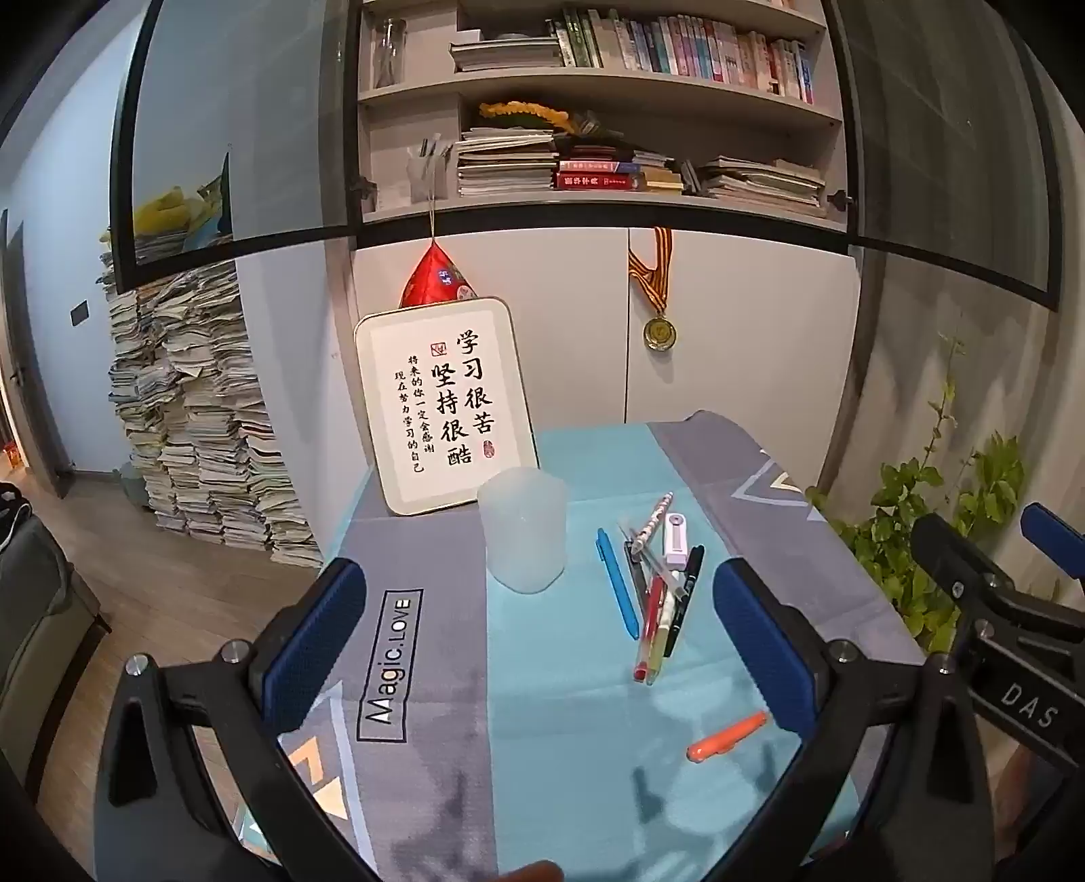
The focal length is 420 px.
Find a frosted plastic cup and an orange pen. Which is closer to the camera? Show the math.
Frosted plastic cup: pixel (536, 552), depth ≈ 34.8 cm
Orange pen: pixel (721, 742), depth ≈ 21.6 cm
Comparison: 21.6 < 34.8
Closer to the camera: orange pen
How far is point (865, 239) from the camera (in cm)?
58.8
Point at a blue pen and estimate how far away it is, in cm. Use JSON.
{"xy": [604, 546], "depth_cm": 41.1}
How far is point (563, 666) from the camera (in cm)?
29.7
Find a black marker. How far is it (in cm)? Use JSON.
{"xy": [698, 549], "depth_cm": 39.8}
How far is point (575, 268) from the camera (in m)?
0.693
